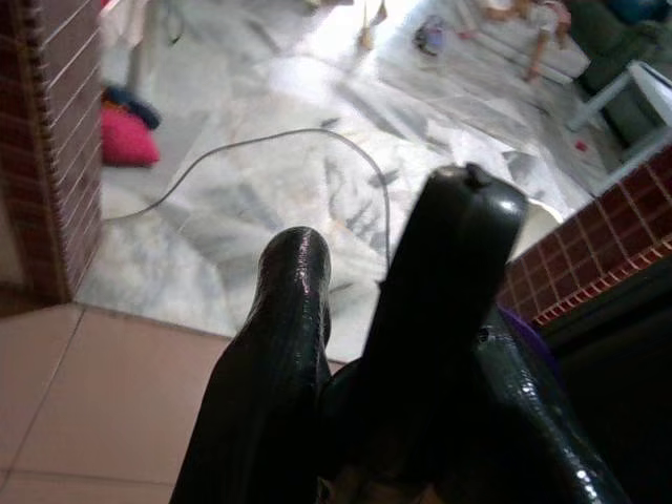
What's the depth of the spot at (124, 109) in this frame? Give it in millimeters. 1073 millimeters
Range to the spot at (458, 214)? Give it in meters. 0.084 meters
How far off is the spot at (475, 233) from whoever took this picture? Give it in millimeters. 83 millimeters
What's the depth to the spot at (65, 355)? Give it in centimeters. 77.0 centimeters
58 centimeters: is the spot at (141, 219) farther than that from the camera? Yes
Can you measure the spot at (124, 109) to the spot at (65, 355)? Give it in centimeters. 62.7 centimeters
